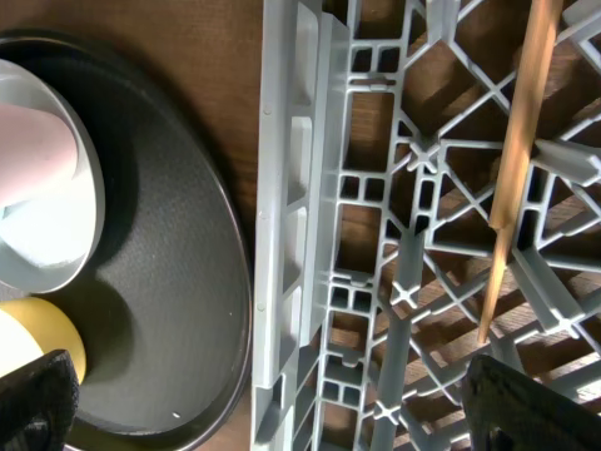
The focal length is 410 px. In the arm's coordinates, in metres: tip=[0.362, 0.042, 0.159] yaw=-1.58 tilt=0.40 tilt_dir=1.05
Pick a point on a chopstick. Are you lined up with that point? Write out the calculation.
Chopstick: at (537, 51)
Going straight down, the gripper lands at: (365, 223)
Error right in the picture ≈ 0.072 m
Error up in the picture ≈ 0.089 m
Picture right, in the arm's axes = (cos(yaw), sin(yaw)) = (cos(-1.58), sin(-1.58)) = (-0.009, -1.000)
Picture up, in the arm's axes = (-sin(yaw), cos(yaw)) = (1.000, -0.009)
Move = error right × picture right + error up × picture up = 0.072 × (-0.009, -1.000) + 0.089 × (1.000, -0.009) = (0.088, -0.073) m
New position = tip + move = (0.362, 0.042) + (0.088, -0.073) = (0.450, -0.031) m
Distance to move = √(0.088² + (-0.073)²) = 0.114 m
Lined up (within 0.02 m)? 0.114 ≥ 0.02, so no
